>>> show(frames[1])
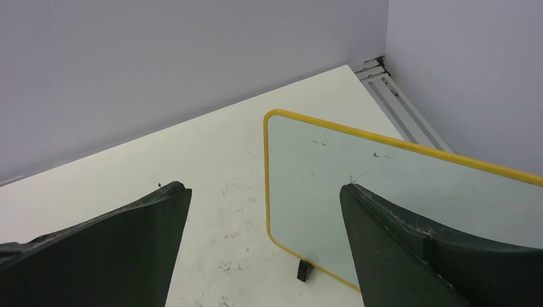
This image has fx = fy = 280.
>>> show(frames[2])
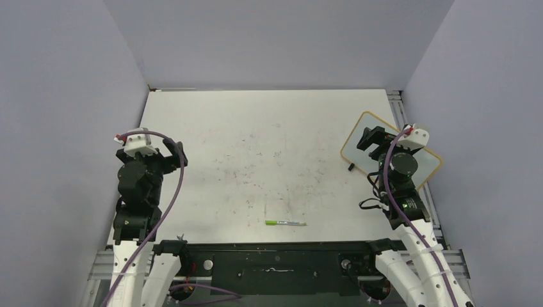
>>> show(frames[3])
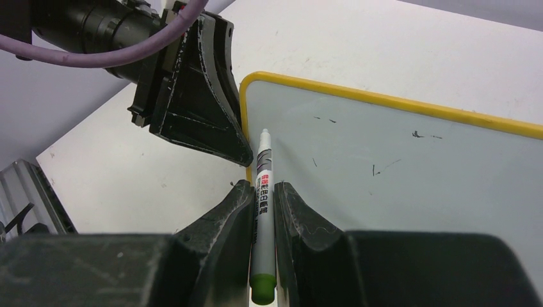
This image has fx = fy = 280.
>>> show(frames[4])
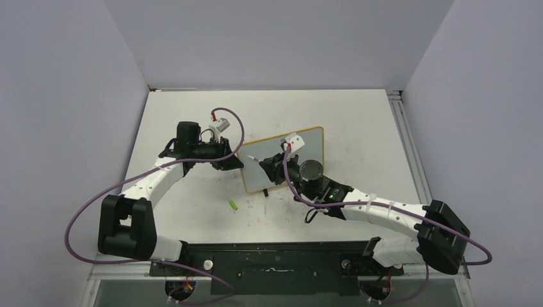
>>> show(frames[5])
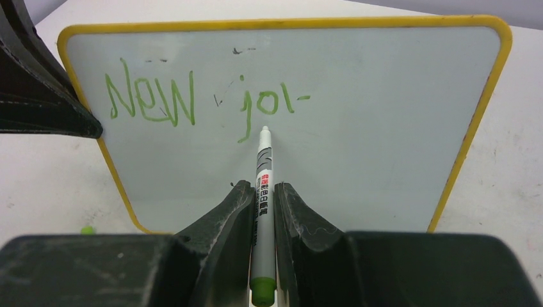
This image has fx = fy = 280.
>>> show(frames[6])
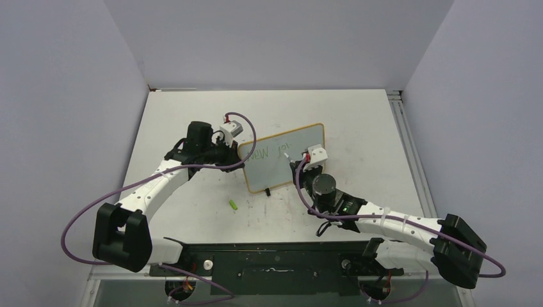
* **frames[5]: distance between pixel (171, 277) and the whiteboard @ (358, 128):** 198 mm
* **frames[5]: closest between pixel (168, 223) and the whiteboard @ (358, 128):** the whiteboard @ (358, 128)
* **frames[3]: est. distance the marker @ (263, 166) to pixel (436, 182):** 118 mm
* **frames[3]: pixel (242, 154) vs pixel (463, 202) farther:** pixel (242, 154)
